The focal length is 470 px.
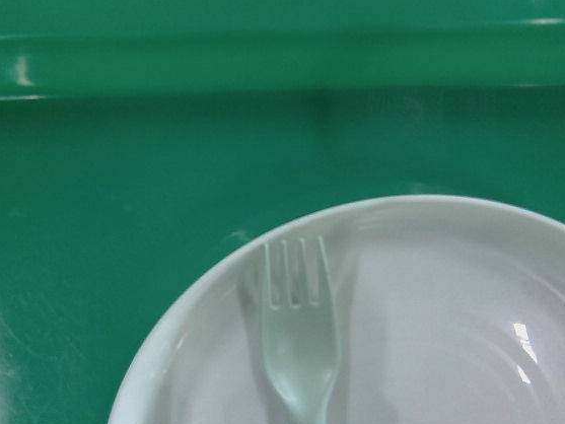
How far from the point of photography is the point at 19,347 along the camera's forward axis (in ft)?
0.501

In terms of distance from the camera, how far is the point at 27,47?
118mm

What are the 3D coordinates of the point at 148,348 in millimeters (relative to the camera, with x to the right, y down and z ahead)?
(-40, 41, 142)

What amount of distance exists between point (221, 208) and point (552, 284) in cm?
10.2

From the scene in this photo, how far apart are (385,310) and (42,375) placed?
114 mm

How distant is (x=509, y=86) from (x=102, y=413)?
166 millimetres

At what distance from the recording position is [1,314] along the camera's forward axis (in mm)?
151

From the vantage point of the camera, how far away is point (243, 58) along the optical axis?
131 millimetres

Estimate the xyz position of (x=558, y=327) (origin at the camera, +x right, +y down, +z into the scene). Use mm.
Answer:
(84, 35, 144)

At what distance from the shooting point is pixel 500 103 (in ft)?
0.473

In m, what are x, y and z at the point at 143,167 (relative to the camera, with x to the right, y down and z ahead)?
(-0.043, -0.014, 0.146)

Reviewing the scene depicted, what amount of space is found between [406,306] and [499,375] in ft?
0.120

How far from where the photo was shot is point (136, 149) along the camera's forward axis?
145 millimetres

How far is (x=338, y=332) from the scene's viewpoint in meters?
0.143

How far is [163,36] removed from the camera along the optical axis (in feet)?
0.375

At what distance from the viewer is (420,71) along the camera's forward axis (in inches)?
5.43

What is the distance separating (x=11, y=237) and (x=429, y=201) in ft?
0.421

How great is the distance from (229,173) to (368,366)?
73 millimetres
